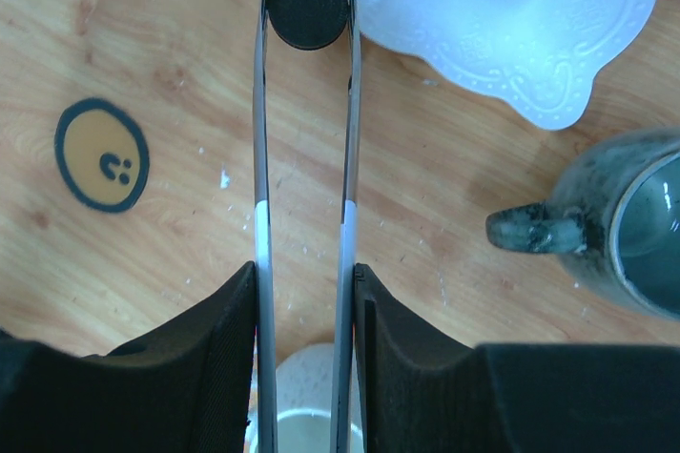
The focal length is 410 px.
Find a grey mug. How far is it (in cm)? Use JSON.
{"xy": [633, 219], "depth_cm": 24.8}
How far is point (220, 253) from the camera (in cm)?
31.5
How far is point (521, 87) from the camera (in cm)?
24.3
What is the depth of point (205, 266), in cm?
31.9
